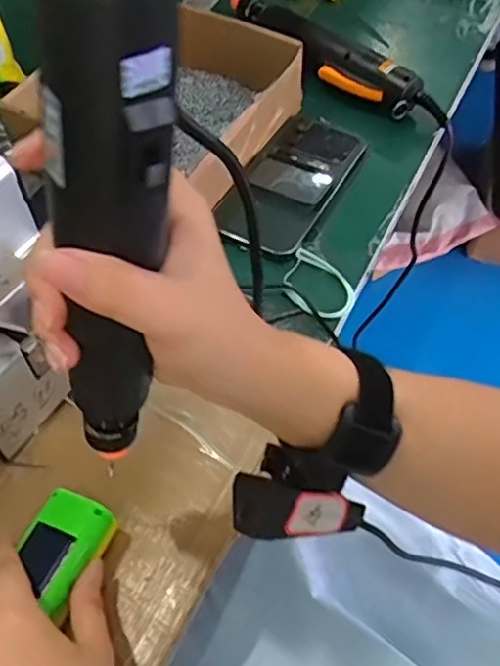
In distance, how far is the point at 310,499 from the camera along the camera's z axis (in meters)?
0.320

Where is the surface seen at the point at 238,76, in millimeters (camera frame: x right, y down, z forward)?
(-12, -249, 637)

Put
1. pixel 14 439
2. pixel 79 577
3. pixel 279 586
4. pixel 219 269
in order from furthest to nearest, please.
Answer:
1. pixel 279 586
2. pixel 14 439
3. pixel 79 577
4. pixel 219 269

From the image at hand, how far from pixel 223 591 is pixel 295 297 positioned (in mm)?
225

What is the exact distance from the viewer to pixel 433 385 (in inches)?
14.05

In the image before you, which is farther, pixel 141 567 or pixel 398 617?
pixel 398 617

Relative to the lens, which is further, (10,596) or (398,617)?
(398,617)

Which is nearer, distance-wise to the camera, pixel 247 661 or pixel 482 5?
pixel 247 661

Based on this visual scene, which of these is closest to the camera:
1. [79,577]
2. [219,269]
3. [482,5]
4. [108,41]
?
[108,41]

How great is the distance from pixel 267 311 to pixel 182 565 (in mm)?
200

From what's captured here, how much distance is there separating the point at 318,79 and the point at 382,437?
1.432 ft

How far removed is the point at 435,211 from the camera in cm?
133.2

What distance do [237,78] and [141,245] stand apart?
0.465 meters

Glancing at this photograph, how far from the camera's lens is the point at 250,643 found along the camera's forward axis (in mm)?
443

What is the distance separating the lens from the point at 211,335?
0.247 meters

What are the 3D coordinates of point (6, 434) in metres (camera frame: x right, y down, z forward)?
(-0.156, 0.065, 0.409)

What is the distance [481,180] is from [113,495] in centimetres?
115.0

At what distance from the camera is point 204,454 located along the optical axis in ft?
1.410

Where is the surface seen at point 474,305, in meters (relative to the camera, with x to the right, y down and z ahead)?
(0.535, -0.065, 1.568)

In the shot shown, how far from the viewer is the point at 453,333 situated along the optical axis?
162.8 centimetres

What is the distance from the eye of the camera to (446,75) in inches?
27.20

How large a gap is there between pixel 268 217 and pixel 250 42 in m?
0.185

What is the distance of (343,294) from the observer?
50.2 centimetres
